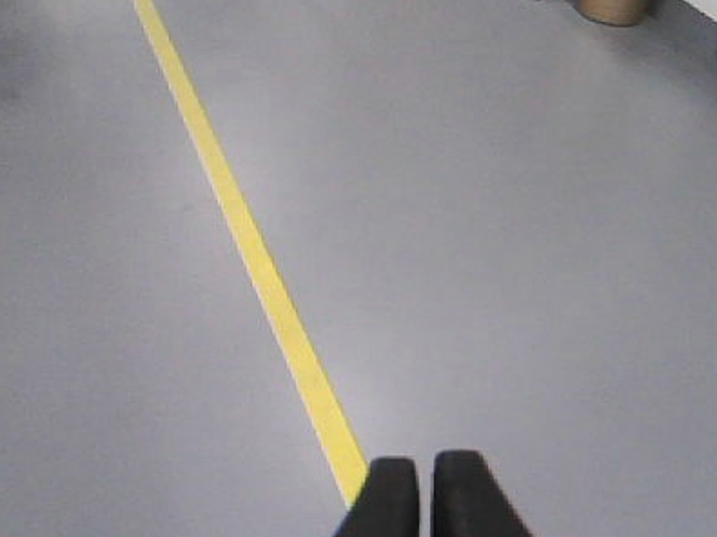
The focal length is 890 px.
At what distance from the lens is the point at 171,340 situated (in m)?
1.577

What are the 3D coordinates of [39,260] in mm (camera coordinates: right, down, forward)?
(-586, -14, 1701)

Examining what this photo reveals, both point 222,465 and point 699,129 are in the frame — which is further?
point 699,129

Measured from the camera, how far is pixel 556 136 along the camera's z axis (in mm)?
2319

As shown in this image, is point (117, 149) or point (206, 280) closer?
point (206, 280)

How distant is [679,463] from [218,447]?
76.4 cm

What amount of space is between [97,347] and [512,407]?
71.4 centimetres

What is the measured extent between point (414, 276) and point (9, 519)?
85.4cm

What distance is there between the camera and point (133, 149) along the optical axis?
2.031 m

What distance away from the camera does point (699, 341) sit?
173.5 centimetres

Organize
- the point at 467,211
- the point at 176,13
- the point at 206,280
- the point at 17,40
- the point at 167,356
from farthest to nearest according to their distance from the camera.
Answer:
the point at 176,13 → the point at 17,40 → the point at 467,211 → the point at 206,280 → the point at 167,356

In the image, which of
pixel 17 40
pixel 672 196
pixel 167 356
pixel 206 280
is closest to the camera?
pixel 167 356

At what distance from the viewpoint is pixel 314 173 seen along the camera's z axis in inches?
80.38

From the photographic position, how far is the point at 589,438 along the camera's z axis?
1496mm

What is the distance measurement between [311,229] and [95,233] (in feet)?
1.379

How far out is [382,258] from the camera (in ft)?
5.978

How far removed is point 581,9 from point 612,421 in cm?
190.3

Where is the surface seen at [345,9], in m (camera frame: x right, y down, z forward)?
(-0.038, -0.797, 2.791)

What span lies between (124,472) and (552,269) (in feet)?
3.153

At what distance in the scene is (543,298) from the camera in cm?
178.0

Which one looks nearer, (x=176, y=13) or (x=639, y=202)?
(x=639, y=202)

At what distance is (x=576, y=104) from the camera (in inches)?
98.14

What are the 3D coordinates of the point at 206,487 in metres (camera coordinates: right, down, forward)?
(-0.226, 0.325, 1.343)
